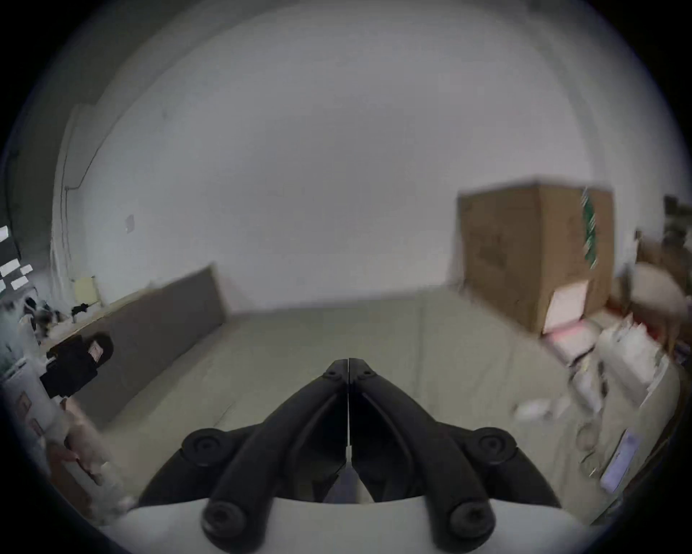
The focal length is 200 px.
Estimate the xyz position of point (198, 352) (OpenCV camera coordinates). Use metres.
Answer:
(-0.729, 0.372, 0.795)

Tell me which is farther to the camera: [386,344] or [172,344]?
[172,344]

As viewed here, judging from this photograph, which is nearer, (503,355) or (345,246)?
(503,355)

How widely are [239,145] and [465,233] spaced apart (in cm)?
138.2

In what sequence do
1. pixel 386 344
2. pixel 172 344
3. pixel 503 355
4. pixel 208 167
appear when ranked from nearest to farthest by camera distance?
1. pixel 503 355
2. pixel 386 344
3. pixel 172 344
4. pixel 208 167

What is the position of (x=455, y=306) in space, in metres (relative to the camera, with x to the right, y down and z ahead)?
(0.465, 0.124, 0.786)

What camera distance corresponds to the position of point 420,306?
2.864ft

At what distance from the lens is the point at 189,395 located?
0.500 meters

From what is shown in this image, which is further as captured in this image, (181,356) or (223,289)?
(223,289)

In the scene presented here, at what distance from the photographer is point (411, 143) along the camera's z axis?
871 mm

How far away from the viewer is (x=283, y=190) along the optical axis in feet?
3.326

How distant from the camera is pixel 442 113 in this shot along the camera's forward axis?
0.785 metres

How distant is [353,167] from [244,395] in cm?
107.2

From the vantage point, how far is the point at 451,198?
925mm

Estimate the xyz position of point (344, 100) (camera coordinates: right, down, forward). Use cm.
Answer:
(-0.8, -95.9, 83.7)

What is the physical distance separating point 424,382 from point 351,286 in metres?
0.722

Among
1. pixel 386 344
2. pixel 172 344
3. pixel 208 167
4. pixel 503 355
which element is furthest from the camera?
pixel 208 167

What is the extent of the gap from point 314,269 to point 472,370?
2.939 ft

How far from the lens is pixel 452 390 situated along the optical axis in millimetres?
397

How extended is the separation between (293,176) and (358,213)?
15.98 inches

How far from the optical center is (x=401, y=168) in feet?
3.013

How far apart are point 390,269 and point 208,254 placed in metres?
1.172

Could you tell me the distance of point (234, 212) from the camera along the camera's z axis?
107.7cm
